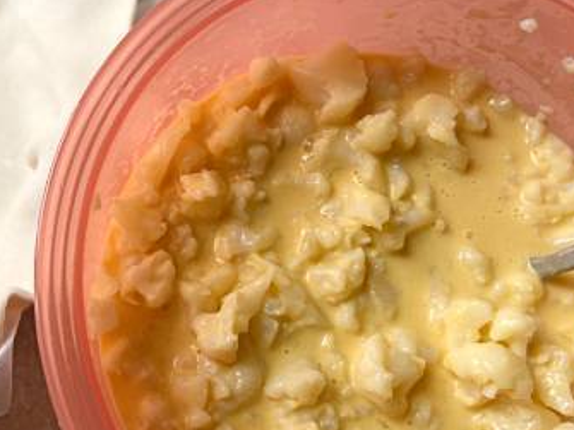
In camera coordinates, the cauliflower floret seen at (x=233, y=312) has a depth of 23.5 in.
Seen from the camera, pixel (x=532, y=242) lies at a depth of 24.6 in.
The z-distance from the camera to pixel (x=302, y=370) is 23.6 in.
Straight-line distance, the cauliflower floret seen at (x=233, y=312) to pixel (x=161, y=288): 1.1 in.
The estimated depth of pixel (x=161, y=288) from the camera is 23.9 in.
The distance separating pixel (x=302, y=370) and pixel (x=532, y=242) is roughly 3.8 in.
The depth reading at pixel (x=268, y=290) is 23.9 in.
